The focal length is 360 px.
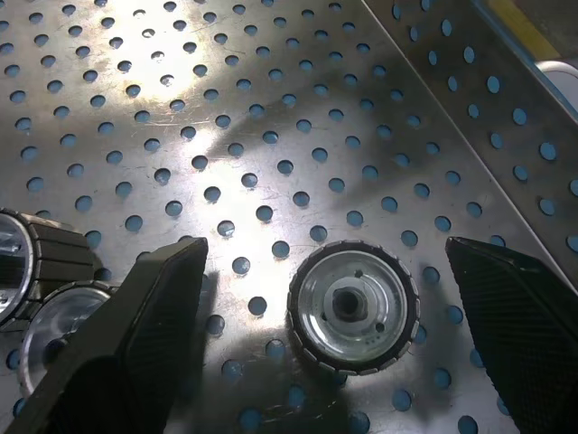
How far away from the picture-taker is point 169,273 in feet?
0.252

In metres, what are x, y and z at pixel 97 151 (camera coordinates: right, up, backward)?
(-0.074, 0.025, -0.135)

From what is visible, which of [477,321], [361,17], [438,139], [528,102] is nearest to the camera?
[477,321]

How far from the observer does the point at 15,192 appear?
0.127 m

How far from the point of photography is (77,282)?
0.096 meters

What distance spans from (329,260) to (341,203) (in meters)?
0.033

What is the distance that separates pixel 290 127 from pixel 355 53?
51mm

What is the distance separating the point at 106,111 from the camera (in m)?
0.142

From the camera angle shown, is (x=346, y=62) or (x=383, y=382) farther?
(x=346, y=62)

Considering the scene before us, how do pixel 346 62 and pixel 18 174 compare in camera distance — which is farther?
pixel 346 62

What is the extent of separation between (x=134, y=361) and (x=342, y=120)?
115mm

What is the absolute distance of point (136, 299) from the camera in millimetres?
68

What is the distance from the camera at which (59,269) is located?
98 millimetres

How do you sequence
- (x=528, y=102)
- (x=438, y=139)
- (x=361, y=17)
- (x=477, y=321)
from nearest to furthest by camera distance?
(x=477, y=321) → (x=528, y=102) → (x=438, y=139) → (x=361, y=17)

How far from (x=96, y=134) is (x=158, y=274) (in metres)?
0.091

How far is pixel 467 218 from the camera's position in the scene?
130mm

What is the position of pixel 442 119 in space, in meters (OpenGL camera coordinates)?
(0.063, 0.041, -0.147)

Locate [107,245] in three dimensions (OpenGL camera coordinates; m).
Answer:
(-0.063, -0.010, -0.121)

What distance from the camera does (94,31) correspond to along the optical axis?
158 millimetres

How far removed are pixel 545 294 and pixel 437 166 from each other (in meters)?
0.079

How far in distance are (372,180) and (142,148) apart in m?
0.089

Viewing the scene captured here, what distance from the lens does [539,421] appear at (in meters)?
0.065

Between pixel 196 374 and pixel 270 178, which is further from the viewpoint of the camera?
pixel 270 178
